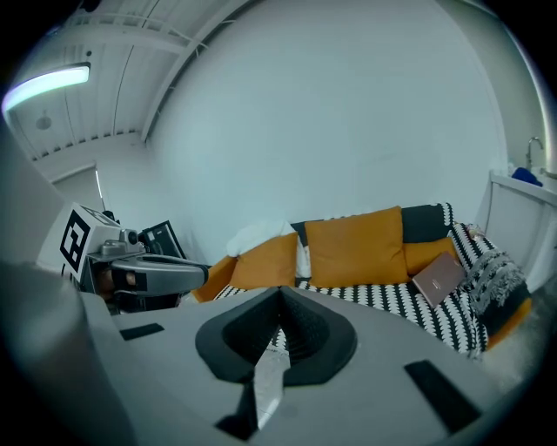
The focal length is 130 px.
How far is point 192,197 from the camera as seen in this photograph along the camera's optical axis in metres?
1.473

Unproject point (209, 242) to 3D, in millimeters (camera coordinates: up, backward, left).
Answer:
(-269, -1640, 938)

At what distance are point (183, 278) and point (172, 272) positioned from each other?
1.3 centimetres

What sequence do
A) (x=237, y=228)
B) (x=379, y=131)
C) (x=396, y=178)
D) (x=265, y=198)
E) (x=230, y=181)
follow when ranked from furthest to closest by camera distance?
(x=237, y=228), (x=230, y=181), (x=265, y=198), (x=396, y=178), (x=379, y=131)

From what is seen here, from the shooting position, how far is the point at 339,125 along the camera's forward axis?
23.80 inches

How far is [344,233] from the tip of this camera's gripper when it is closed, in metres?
0.634

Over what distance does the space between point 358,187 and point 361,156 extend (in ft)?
0.589

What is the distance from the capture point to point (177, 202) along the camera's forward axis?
173.0 centimetres

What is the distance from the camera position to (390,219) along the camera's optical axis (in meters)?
0.535

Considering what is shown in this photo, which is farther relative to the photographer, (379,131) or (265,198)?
(265,198)

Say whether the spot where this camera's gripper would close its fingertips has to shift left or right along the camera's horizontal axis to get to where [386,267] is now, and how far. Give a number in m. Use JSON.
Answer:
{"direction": "right", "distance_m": 0.492}

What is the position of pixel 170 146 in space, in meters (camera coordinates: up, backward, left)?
(1.067, -1.385, 1.532)

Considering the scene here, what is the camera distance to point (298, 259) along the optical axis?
2.669ft

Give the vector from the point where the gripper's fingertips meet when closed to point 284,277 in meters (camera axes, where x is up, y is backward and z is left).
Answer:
(-0.253, -0.596, -0.035)

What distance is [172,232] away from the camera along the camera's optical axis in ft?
4.813

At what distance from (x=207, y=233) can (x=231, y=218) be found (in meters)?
0.588

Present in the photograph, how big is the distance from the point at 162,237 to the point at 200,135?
1.327 metres

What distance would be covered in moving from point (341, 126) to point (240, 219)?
106.6 cm

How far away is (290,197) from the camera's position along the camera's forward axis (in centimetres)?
90.5

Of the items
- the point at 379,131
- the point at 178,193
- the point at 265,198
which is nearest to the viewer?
the point at 379,131

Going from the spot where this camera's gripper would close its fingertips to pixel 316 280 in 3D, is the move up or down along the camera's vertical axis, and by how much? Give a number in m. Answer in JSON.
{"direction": "down", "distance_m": 0.265}

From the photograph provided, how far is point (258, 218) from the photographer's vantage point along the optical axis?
109.9cm

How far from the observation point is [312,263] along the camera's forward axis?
2.378ft

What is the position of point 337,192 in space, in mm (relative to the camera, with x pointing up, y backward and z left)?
(181, -755, -354)

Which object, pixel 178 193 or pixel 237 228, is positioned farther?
pixel 178 193

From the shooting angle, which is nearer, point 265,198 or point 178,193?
point 265,198

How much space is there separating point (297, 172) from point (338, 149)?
0.961 ft
